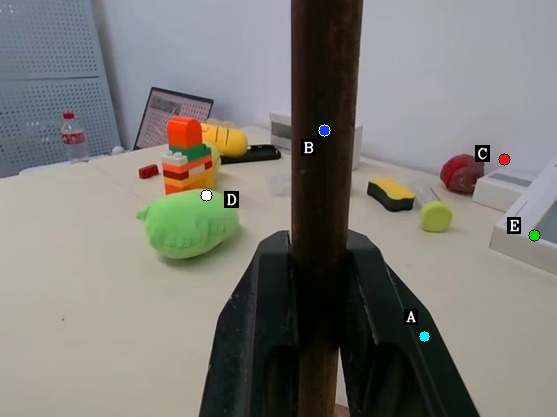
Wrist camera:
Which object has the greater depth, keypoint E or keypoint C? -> It would be keypoint C.
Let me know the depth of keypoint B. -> Roughly 6.7 cm from the viewpoint.
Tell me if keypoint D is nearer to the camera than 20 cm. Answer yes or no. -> No
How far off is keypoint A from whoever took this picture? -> I'd say 6.1 cm.
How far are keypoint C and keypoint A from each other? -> Estimated: 57.2 cm.
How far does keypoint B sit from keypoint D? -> Approximately 30.7 cm.
